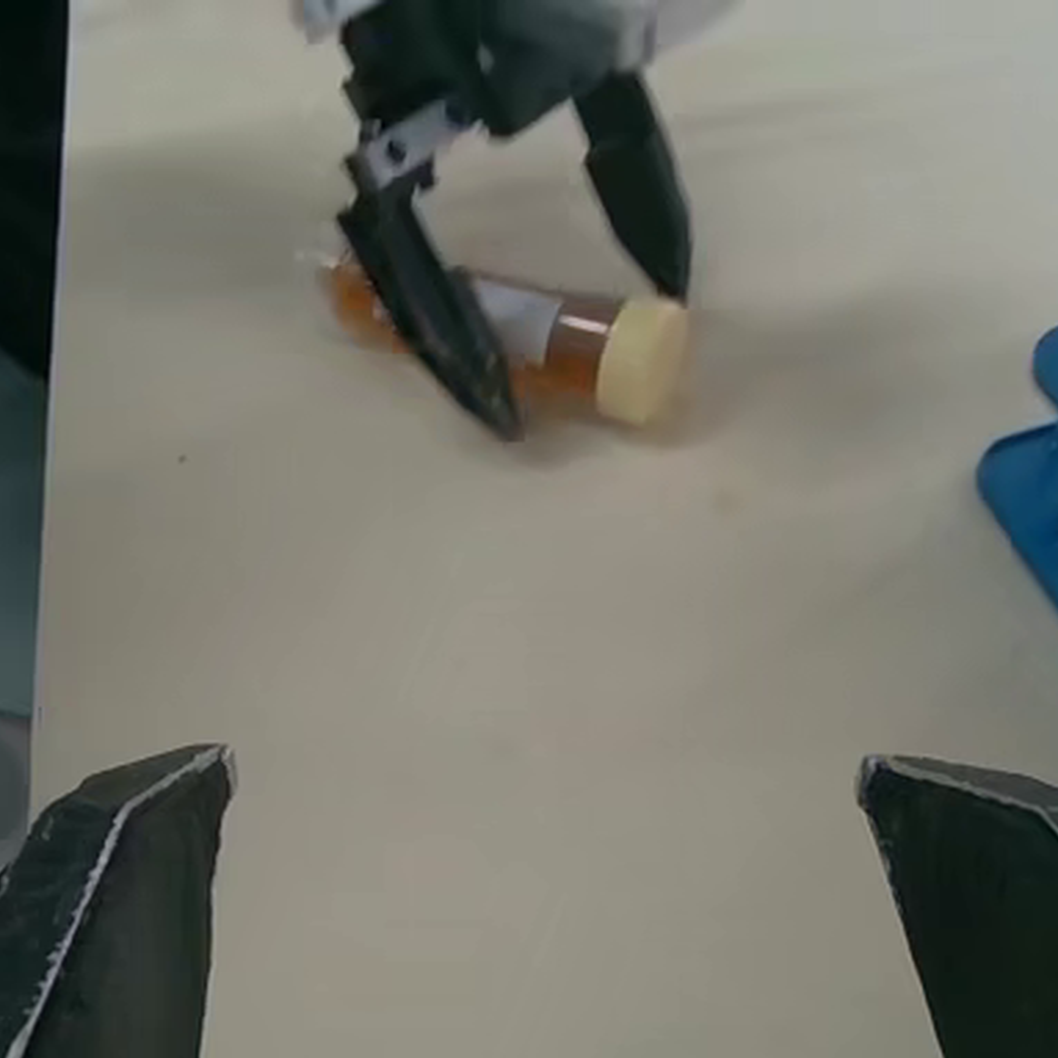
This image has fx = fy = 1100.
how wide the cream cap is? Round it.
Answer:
2 centimeters.
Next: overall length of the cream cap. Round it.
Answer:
3 centimeters.
